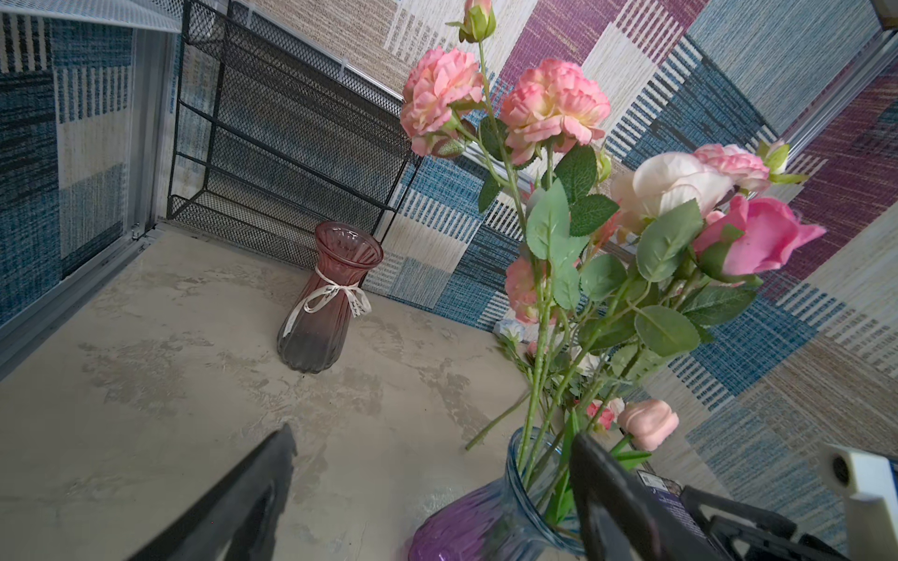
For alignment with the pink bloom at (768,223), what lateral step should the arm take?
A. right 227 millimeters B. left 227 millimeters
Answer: A
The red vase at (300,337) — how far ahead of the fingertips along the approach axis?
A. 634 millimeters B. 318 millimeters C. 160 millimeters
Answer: B
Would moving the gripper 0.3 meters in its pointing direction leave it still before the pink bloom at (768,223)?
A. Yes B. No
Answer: B
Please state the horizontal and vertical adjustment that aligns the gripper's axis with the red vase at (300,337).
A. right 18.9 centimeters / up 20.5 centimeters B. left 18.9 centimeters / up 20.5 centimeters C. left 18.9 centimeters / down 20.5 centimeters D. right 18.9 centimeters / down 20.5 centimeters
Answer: C
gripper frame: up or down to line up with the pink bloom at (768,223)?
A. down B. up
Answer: B
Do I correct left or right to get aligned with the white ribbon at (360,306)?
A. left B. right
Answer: A
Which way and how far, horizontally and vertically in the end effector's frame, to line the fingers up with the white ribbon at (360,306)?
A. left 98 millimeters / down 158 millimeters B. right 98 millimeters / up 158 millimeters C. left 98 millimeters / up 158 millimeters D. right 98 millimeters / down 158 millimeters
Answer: A
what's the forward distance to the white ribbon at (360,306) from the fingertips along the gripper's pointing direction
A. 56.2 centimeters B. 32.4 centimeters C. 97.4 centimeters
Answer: B
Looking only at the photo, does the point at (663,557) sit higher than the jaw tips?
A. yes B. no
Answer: B
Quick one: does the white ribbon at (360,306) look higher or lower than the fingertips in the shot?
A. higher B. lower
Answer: A
